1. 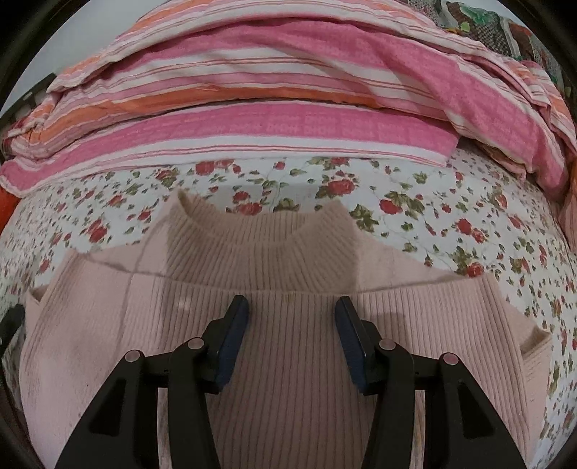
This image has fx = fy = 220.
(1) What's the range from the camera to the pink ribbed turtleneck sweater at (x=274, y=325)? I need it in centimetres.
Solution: Around 11 centimetres.
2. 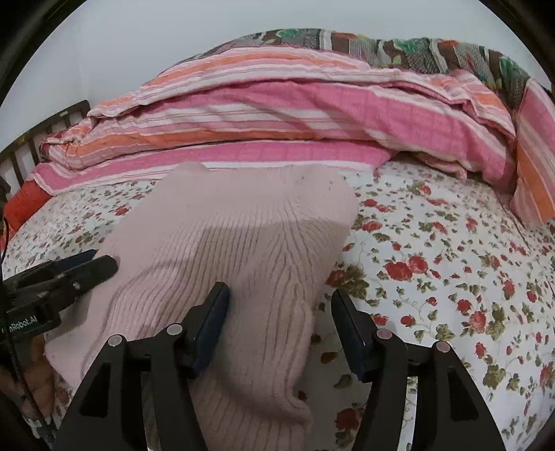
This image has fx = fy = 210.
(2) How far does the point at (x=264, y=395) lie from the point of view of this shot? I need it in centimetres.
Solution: 7 centimetres or so.
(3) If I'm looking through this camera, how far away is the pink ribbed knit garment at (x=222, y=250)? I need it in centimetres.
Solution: 13 centimetres from the camera.
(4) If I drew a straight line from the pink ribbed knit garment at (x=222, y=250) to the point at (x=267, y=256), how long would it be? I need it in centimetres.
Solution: It's about 3 centimetres.
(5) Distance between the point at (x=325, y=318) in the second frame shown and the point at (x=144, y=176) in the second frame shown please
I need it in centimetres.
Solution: I get 40 centimetres.
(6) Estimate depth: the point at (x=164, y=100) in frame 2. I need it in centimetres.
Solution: Maybe 33 centimetres.
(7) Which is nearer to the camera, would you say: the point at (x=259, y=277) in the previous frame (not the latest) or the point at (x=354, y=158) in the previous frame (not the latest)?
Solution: The nearer one is the point at (x=259, y=277) in the previous frame (not the latest).
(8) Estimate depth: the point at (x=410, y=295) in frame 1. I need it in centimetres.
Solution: 12 centimetres from the camera.
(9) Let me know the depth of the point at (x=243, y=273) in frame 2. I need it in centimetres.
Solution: Depth: 12 centimetres.
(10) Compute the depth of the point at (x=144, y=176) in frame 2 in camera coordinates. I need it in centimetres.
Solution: The depth is 34 centimetres.
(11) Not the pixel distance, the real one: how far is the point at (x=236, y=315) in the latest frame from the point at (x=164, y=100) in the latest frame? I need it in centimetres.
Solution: About 45 centimetres apart.
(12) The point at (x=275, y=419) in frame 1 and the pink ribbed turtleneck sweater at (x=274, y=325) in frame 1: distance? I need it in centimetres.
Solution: Approximately 5 centimetres.
